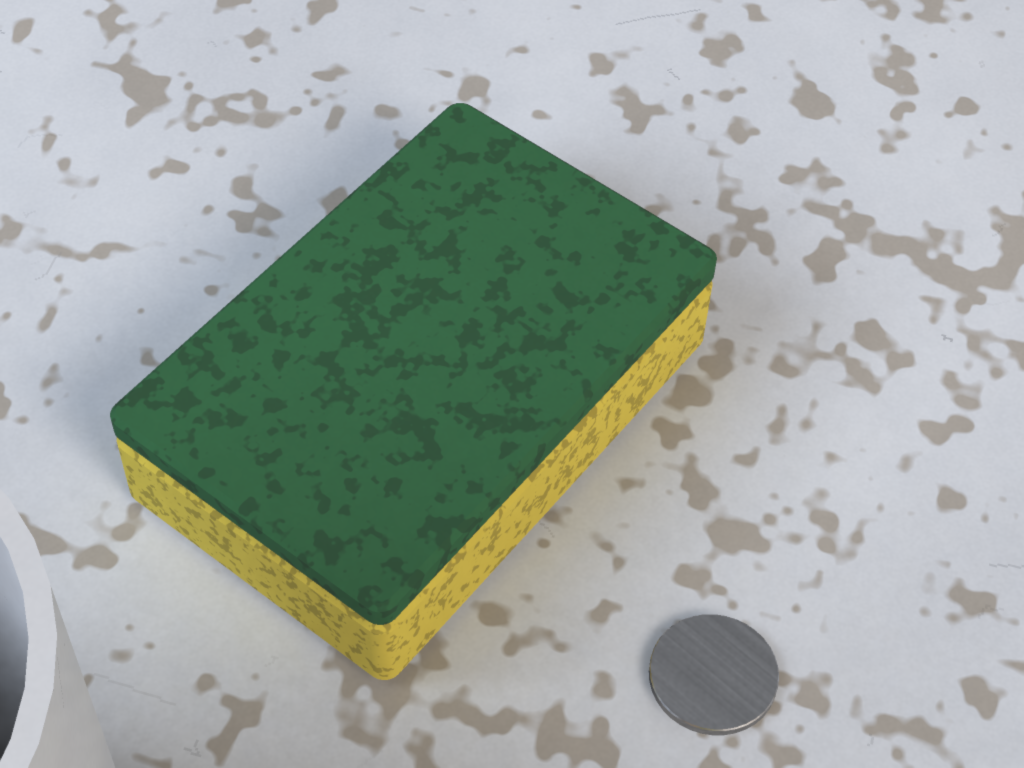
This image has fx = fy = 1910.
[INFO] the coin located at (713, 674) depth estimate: 305 mm
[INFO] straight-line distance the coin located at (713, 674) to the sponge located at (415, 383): 67 mm
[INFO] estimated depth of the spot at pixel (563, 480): 320 mm
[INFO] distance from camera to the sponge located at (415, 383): 308 mm
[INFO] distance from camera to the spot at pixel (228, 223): 360 mm
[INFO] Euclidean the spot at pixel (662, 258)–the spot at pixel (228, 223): 87 mm
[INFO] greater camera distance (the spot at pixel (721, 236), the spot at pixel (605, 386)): The spot at pixel (721, 236)
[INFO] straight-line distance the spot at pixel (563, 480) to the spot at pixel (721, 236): 67 mm
